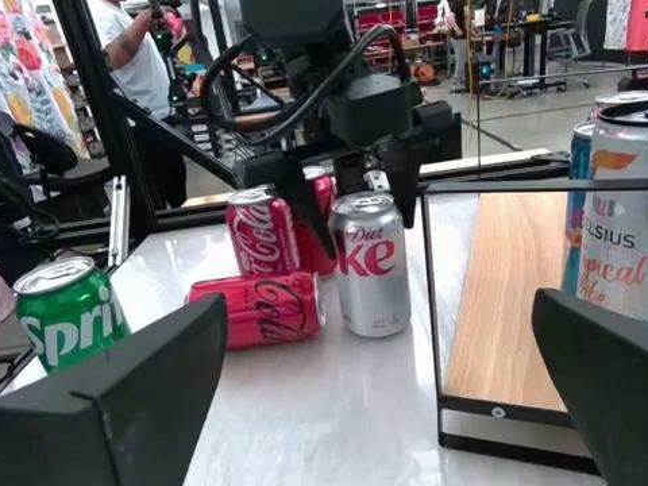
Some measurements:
**Question:** What's the distance to pixel (110, 166) from the camera position? Tell me briefly.
**Answer:** Estimated at 724 mm.

**Question:** How far back from the lens is pixel (213, 446)? Tell me briefly.
**Answer:** I'd say 323 mm.

**Question:** How far would I have to move to get from pixel (621, 324) to pixel (265, 363) in a straight line? Tell me briefly.
**Answer:** Somewhere around 349 mm.

**Question:** Who's closer to the camera, pixel (621, 324) or pixel (500, 332)? Tell me briefly.
**Answer:** That would be pixel (621, 324).

**Question:** how far apart pixel (110, 166) and pixel (153, 455)
Tell me briefly.
**Answer:** About 739 mm.

**Question:** Say which is more distant from the camera: pixel (153, 455) or pixel (265, 363). Tell me briefly.
**Answer:** Pixel (265, 363) is farther.

